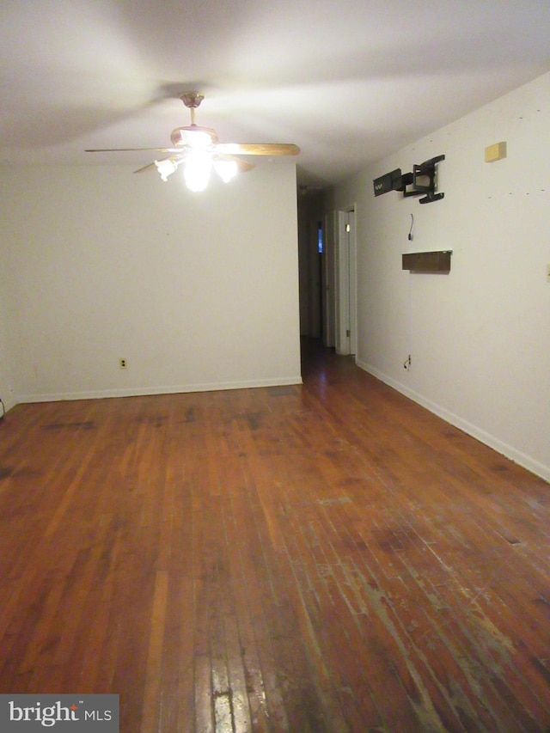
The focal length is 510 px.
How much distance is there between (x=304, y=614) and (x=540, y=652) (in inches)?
33.6

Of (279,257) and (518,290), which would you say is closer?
(518,290)

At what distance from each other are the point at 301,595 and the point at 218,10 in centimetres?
241

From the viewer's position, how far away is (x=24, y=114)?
131 inches

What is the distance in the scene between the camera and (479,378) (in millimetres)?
3824

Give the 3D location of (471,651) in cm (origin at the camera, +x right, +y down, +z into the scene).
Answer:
(70, 102, 182)

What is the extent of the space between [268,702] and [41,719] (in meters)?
0.73

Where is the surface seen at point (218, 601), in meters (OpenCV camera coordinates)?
(-0.24, 0.99, 2.15)

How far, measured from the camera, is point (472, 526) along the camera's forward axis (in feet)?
8.73

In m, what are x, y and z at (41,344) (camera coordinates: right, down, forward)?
(-2.45, -0.23, 5.35)

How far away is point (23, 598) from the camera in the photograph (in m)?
2.21

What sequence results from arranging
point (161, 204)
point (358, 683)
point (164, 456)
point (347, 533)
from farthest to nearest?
point (161, 204) > point (164, 456) > point (347, 533) > point (358, 683)

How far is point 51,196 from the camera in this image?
5.12 meters

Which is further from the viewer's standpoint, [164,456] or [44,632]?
[164,456]

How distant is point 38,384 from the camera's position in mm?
5434

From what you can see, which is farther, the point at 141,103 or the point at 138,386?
the point at 138,386

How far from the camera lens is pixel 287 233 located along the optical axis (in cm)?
552

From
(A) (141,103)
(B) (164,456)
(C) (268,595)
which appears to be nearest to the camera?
(C) (268,595)

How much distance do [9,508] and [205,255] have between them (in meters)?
3.23

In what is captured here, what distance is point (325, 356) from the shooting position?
741 cm

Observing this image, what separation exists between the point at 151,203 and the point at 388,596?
445cm

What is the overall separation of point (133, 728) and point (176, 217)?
4635mm

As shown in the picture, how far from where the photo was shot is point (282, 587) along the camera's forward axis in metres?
2.23
